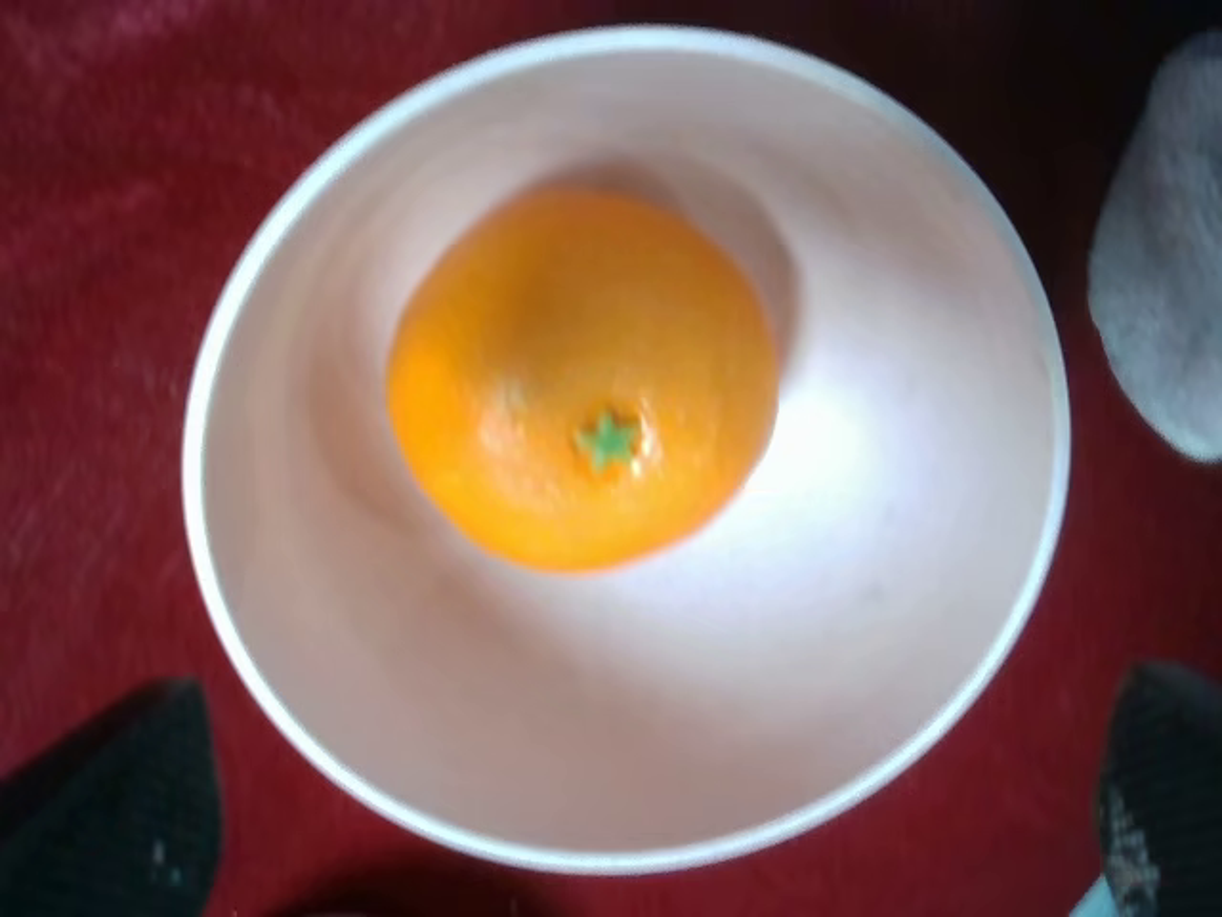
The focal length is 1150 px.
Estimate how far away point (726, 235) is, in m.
0.242
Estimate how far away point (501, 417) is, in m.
0.205
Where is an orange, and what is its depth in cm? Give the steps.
Pixel: (583, 371)
Opposite edges: (447, 516), (715, 247)
Size in the image = √((715 − 447)² + (516 − 247)²) = 380 px
Physical size ≈ 7.2 cm
Depth = focal length × physical size / size in the image = 1150 × 7.2 / 380 = 21.8 cm
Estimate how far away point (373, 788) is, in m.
0.207
